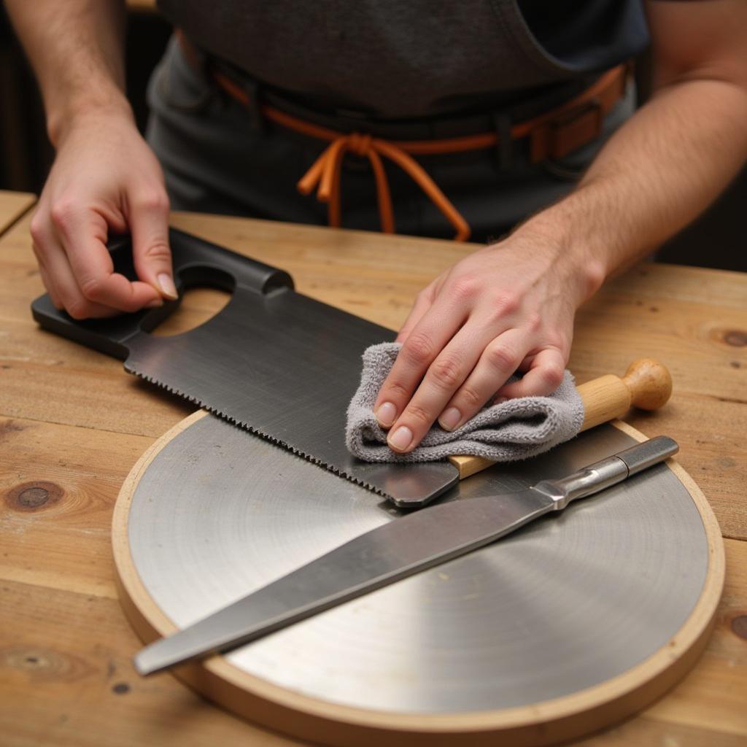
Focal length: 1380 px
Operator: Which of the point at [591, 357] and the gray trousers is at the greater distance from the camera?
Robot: The gray trousers
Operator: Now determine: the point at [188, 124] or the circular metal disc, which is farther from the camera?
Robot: The point at [188, 124]
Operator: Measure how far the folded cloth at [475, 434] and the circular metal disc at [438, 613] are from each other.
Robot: 135 millimetres
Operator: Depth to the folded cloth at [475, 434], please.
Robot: 861 millimetres
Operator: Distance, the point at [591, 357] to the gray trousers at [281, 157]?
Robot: 369 millimetres
